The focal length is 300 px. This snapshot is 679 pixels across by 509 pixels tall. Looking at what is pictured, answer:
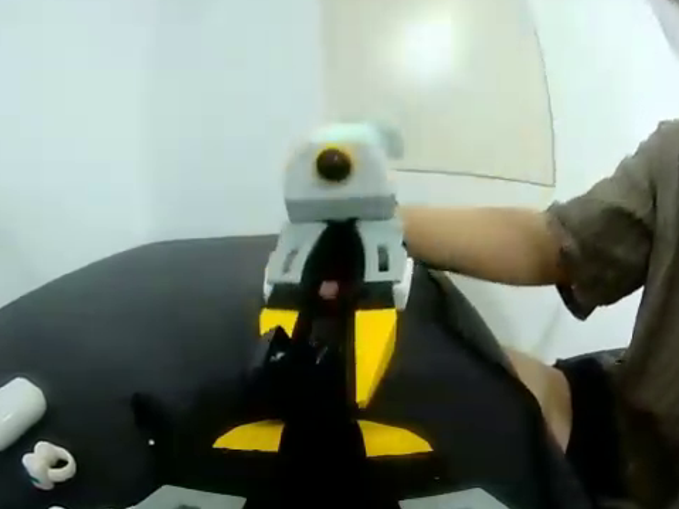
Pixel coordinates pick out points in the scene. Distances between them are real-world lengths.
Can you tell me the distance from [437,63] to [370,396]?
2.503 feet

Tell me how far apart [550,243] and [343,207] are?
221mm

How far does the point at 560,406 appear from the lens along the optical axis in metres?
0.22

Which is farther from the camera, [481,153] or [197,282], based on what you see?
[481,153]

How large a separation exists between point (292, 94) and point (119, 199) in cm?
50.9

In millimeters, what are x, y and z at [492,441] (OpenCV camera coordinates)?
(73, 85, 107)

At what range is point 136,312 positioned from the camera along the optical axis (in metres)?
0.26

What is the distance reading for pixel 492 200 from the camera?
0.68 m

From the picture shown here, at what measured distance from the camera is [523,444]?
0.10 meters

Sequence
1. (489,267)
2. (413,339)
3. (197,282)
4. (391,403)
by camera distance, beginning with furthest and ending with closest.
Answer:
(197,282)
(489,267)
(413,339)
(391,403)

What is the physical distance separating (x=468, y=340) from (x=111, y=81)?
0.89 m

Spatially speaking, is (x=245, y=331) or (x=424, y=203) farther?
(x=424, y=203)

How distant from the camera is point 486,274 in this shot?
0.919ft

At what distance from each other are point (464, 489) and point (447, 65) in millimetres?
804

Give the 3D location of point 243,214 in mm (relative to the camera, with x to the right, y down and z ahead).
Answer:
(-241, -103, 725)

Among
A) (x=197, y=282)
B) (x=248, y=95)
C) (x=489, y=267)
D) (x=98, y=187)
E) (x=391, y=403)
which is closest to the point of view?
(x=391, y=403)

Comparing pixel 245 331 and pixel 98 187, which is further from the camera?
pixel 98 187

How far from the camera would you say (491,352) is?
0.608 feet

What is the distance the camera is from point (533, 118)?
61.6 centimetres

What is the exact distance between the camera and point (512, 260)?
0.872 ft

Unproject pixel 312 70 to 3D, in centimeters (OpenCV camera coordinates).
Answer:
(-6.0, -45.2, 63.2)

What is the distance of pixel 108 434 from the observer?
99mm

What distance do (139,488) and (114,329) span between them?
19.3 centimetres
